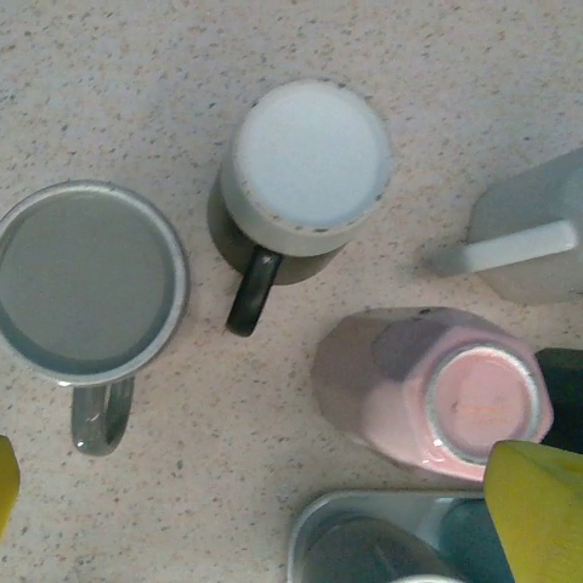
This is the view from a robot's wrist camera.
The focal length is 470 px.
pre-approach end effector alignment for the inverted dark mug seen at 304,182: 2.1 cm to the right / 2.5 cm up
the empty grey mug seen at 85,279 from gripper fingertips: 10.7 cm
